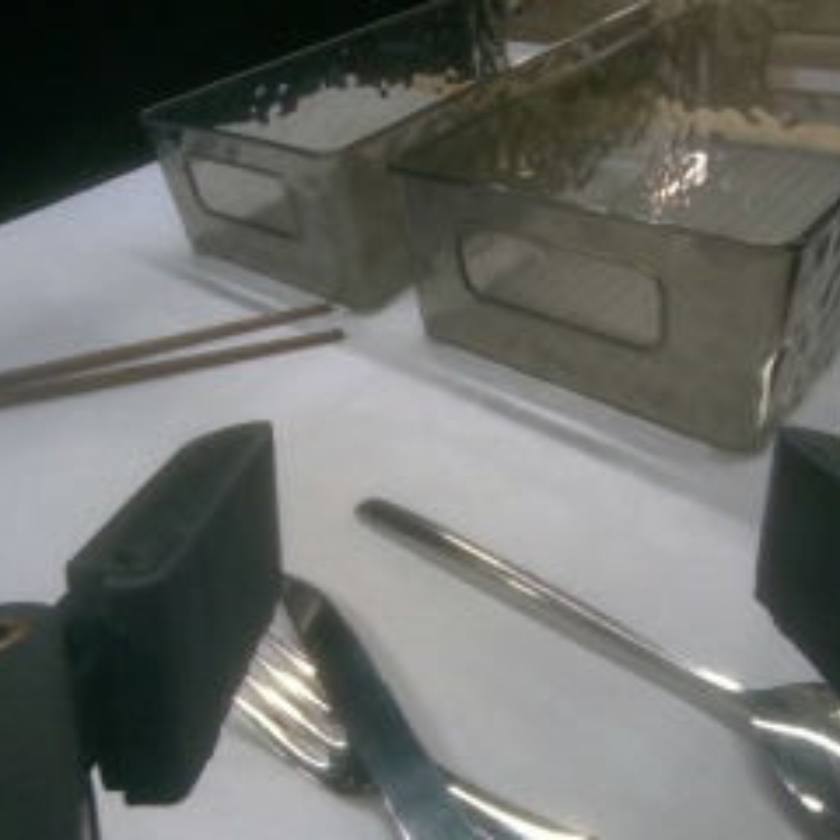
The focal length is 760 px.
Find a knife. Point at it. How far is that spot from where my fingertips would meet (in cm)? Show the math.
Where the fingertips would meet: pixel (510, 464), depth ≈ 11.2 cm
Knife: pixel (407, 778), depth ≈ 17.2 cm
Ahead = object depth − fingertip depth = 17.2 − 11.2 = 6.0 cm
Right of the fingertips ≈ -1.8 cm
Down from the fingertips ≈ 7.5 cm
Total distance = √(ahead² + right² + down²) = √(6.0² + (-1.8)² + 7.5²) = 9.8 cm
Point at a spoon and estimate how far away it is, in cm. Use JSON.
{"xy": [831, 764], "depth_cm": 17.2}
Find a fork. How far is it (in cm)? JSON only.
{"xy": [285, 708], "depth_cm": 20.1}
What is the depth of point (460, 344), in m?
0.32
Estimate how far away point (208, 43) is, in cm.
66.1
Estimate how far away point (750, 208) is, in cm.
38.2
